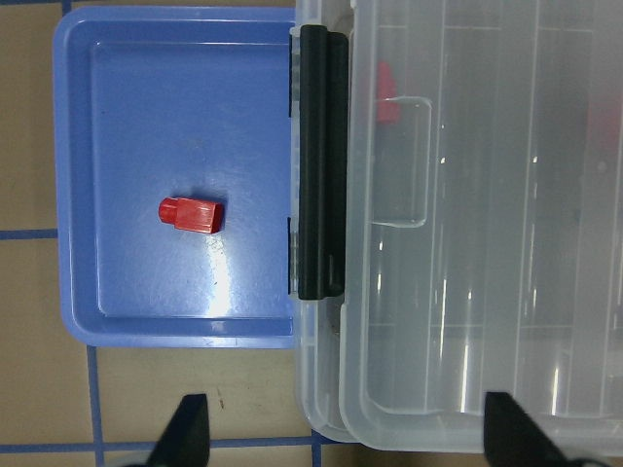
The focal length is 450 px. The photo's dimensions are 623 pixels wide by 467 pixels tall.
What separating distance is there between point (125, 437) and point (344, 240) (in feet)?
1.202

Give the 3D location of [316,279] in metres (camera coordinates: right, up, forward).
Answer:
(0.001, -0.031, 0.303)

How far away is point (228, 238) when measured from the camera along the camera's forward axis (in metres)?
0.472

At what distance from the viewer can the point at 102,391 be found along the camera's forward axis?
488 mm

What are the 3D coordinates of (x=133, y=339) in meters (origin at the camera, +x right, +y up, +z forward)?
(-0.186, -0.109, 0.461)

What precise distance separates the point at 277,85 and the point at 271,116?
0.032 m

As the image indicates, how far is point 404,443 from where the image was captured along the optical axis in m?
0.305

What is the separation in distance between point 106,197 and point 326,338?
294 millimetres

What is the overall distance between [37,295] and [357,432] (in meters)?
0.375

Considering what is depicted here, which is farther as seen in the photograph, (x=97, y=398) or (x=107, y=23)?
(x=97, y=398)

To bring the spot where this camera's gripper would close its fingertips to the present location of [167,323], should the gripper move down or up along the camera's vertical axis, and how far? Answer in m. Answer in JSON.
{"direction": "down", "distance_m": 0.037}

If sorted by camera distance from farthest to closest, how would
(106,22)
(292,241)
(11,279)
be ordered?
(11,279), (106,22), (292,241)

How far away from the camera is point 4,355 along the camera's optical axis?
1.591 feet

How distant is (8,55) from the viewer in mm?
459

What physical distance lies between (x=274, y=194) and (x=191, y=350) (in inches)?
7.51

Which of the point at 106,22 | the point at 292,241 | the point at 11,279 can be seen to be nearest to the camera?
the point at 292,241

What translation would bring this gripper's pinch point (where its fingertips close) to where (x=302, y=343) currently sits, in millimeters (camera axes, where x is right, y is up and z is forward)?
(-21, -18, 152)

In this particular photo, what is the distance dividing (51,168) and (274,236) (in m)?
0.243

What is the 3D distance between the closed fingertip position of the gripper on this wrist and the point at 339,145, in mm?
182

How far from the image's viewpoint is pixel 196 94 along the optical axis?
18.12 inches

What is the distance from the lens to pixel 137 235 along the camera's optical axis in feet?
1.551

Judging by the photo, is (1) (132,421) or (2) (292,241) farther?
(1) (132,421)

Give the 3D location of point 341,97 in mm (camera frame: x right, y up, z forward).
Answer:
(17, 89, 297)

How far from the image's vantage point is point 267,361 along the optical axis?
48.5 cm

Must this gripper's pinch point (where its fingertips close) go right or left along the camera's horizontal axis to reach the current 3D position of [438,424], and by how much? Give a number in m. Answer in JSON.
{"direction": "right", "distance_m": 0.075}

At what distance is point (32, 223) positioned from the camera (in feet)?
1.551
